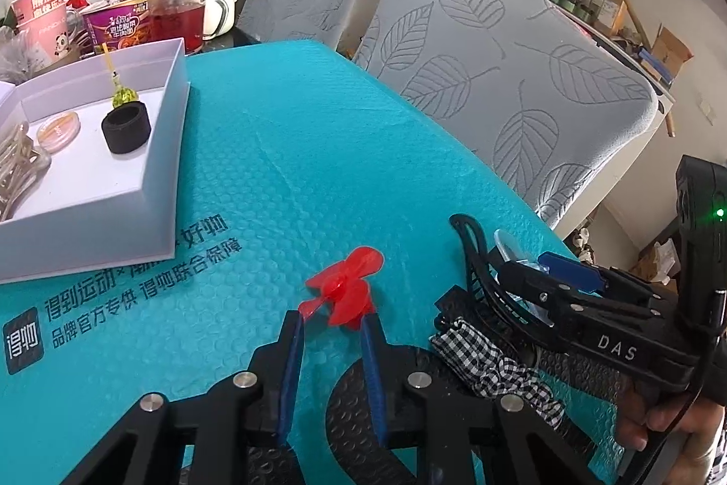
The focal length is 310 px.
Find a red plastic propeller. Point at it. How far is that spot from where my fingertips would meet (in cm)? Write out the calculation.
Where the fingertips would meet: at (327, 320), depth ≈ 13.1 cm
Red plastic propeller: at (339, 285), depth ≈ 15.5 cm
Forward = object depth - fingertip depth = 15.5 - 13.1 = 2.4 cm
Right of the fingertips ≈ 0.6 cm
Down from the fingertips ≈ -1.2 cm
Distance = √(forward² + right² + down²) = √(2.4² + 0.6² + (-1.2)²) = 2.7 cm
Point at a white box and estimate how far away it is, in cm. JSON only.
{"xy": [102, 209], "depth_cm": 12.0}
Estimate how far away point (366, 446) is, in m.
0.124
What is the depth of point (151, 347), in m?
0.135
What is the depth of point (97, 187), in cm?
18.4
